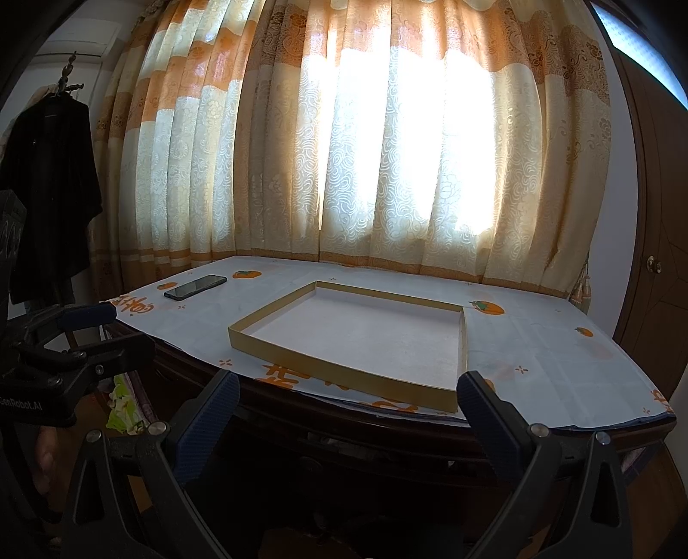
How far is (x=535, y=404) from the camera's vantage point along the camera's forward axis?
0.203m

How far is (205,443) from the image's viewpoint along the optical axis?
7.1cm

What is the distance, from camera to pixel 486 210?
54.5 cm

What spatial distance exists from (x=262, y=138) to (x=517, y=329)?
741 millimetres

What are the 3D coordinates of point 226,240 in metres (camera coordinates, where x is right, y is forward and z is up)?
(-0.369, 0.745, 0.172)

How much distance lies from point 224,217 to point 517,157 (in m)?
0.817

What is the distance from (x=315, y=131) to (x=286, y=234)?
28.6 cm

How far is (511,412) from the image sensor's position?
0.072 metres

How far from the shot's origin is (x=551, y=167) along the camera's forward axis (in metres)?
0.447

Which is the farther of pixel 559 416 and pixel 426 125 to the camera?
pixel 426 125

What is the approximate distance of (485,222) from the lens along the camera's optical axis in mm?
554

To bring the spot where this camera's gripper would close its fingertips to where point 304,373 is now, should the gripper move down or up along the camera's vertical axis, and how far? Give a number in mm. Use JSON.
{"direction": "down", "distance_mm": 41}

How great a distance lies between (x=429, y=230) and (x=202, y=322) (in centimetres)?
50.8

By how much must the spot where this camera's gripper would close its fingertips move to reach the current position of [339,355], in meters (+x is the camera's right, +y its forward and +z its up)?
(-0.010, 0.166, -0.030)

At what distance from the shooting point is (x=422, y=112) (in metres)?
0.491

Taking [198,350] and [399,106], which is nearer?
[198,350]

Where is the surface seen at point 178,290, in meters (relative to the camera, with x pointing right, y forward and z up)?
(-0.330, 0.447, 0.011)

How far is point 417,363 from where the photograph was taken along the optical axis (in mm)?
285

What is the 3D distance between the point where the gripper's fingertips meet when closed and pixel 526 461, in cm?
9.3

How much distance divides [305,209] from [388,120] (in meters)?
0.307

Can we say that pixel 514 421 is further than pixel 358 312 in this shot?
No

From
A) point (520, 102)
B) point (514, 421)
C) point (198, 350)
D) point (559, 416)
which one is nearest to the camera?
point (514, 421)

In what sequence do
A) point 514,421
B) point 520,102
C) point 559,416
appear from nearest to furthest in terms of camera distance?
point 514,421
point 559,416
point 520,102

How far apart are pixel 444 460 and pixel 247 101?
88.3cm

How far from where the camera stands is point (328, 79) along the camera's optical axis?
0.520 meters

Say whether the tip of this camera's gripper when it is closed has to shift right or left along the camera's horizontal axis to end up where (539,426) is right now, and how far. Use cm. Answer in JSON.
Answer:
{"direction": "right", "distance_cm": 6.2}

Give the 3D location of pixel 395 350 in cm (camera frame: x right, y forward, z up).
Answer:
(5.9, 31.3, -6.5)
